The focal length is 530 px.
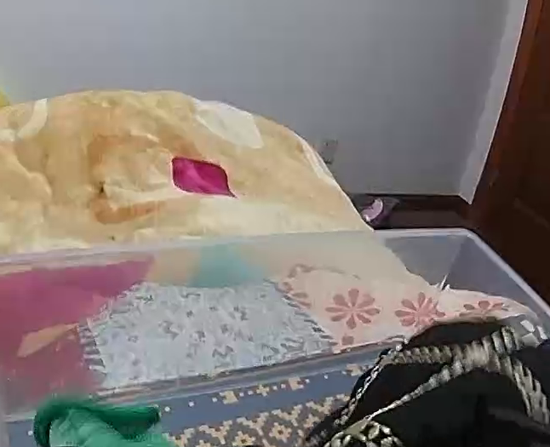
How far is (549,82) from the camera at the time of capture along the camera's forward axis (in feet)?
6.501

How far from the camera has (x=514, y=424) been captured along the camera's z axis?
12.1 centimetres

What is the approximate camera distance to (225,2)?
151.4 cm

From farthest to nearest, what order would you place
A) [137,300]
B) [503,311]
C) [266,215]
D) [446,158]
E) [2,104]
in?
[446,158]
[2,104]
[266,215]
[503,311]
[137,300]

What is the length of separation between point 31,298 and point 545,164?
2.282 metres

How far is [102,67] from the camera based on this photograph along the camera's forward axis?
4.681ft

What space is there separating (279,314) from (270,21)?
60.72 inches

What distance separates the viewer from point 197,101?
0.823 m

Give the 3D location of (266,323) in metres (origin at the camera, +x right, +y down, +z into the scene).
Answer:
(-0.004, 0.047, 0.244)

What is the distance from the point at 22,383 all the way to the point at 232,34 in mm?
1533

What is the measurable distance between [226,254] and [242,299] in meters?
0.026

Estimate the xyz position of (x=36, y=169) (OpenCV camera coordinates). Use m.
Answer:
(-0.309, -0.080, 0.641)

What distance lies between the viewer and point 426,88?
2.078 meters

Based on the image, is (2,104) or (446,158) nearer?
(2,104)

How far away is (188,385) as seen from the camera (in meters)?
0.231

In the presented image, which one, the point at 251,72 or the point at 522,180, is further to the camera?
the point at 522,180

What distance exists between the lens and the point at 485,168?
237.0 centimetres

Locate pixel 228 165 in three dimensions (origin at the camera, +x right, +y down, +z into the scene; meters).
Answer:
(-0.066, -0.086, 0.768)

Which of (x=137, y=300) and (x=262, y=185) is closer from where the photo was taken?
(x=137, y=300)

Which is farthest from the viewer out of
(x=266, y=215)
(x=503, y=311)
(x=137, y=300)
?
(x=266, y=215)

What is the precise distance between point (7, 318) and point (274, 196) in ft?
1.969

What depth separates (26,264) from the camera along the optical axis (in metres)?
0.174

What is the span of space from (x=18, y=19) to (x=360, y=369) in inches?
53.81
